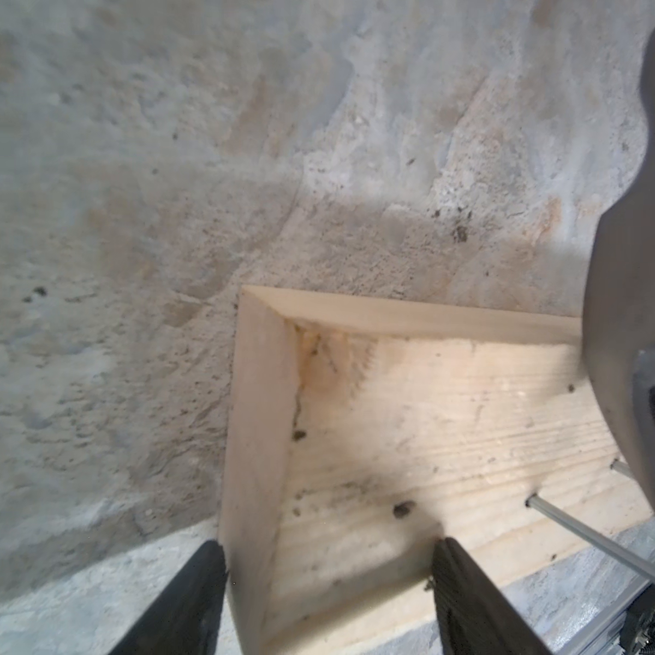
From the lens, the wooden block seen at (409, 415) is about 7.2 cm away.
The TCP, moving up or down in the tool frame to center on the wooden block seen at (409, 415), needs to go 4.4 cm up.
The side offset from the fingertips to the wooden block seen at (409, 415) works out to 1.5 cm right.
